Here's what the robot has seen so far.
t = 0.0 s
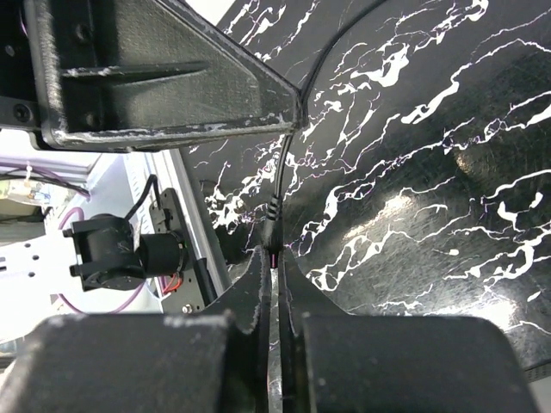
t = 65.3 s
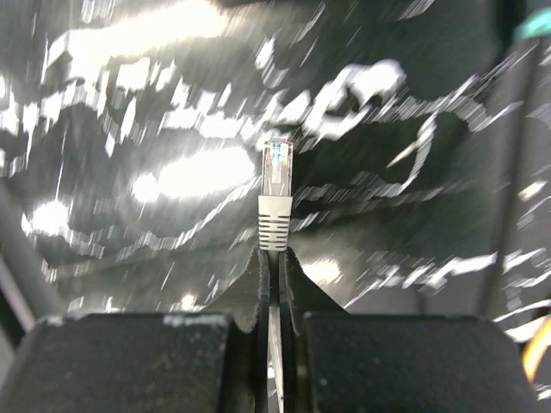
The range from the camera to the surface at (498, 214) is one hundred sixty-four millimetres.
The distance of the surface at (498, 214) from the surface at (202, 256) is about one hundred fifty-one millimetres.
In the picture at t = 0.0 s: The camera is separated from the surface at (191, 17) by one hundred thirteen millimetres.
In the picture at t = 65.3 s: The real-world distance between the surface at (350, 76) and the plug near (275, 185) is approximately sixty-three millimetres.
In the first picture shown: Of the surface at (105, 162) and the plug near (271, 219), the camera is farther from the surface at (105, 162).
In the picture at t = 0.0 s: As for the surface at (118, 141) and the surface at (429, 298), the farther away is the surface at (429, 298).
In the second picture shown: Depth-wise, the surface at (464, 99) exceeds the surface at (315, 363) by one hundred seventeen millimetres.
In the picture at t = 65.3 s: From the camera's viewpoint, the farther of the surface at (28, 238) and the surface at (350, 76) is the surface at (28, 238).
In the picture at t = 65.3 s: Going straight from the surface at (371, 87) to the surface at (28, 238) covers one hundred ninety-four millimetres.
